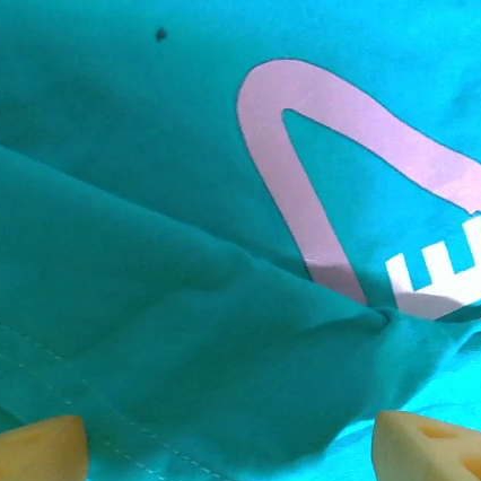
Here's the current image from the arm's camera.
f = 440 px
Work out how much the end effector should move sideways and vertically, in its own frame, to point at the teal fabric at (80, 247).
3.2cm to the left, 3.6cm up

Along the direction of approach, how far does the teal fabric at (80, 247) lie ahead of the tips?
1.6cm

